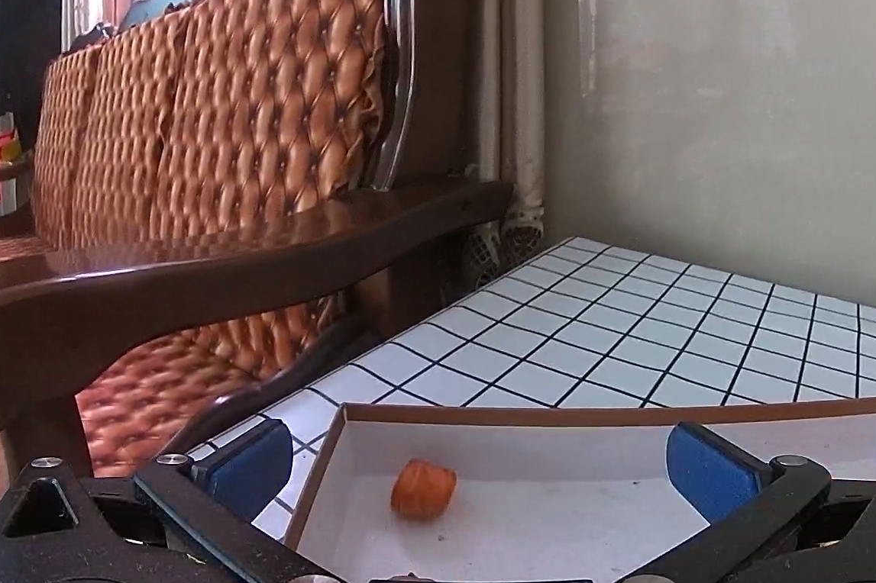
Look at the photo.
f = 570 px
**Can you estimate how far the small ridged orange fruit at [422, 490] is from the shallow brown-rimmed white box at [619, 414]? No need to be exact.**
Approx. 4 inches.

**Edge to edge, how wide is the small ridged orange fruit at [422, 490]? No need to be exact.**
Approx. 1 inch.

